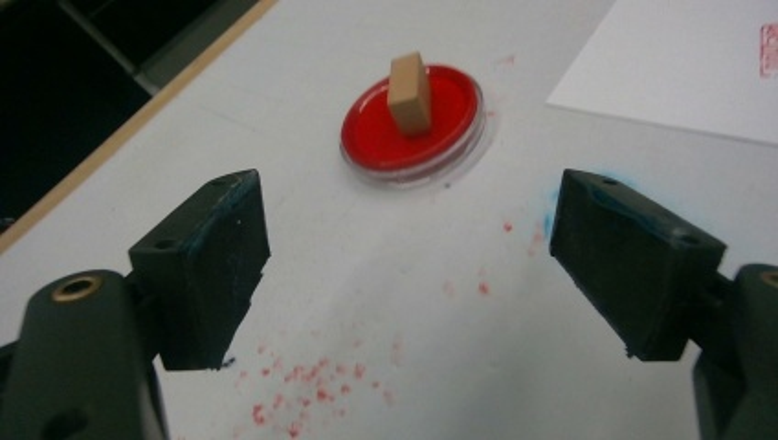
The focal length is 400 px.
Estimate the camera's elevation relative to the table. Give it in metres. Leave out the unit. 0.147
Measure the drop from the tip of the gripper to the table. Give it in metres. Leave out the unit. 0.066
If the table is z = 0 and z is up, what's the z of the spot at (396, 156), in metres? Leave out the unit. 0.015
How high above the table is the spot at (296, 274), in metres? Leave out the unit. 0.000
